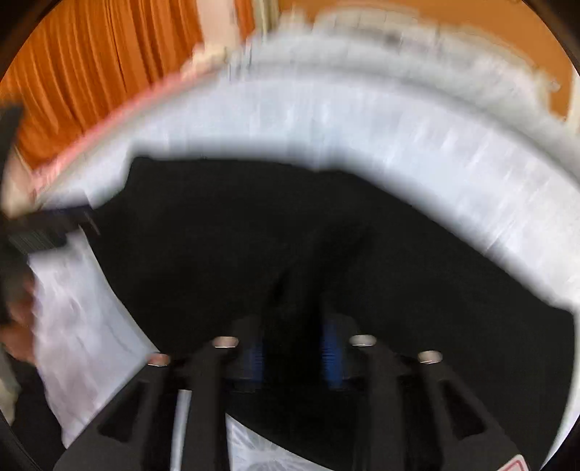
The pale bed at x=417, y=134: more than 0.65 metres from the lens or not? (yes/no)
no
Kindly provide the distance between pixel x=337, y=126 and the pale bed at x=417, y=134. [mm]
137 millimetres
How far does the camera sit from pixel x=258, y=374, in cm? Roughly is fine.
7 centimetres
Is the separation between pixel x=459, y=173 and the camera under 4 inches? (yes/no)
no
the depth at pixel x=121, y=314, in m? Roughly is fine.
0.16 metres
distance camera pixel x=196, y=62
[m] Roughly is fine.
1.44 metres
